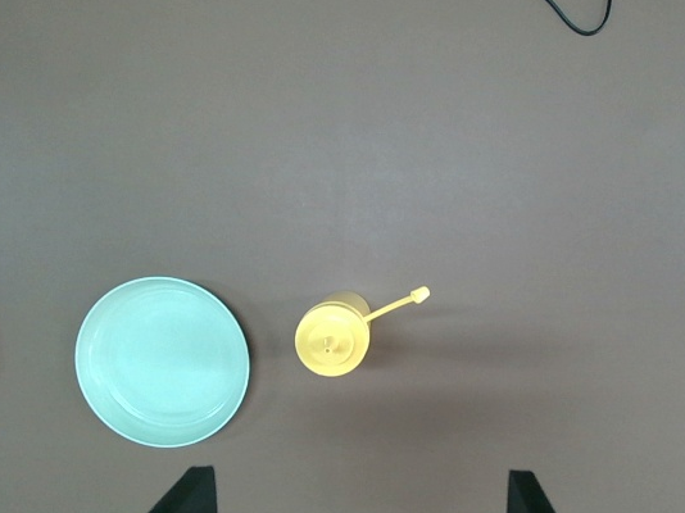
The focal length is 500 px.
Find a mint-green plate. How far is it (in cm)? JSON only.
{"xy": [160, 354], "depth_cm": 58.1}
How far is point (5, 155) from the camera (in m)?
0.563
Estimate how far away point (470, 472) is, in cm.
60.5
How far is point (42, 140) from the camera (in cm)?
56.2
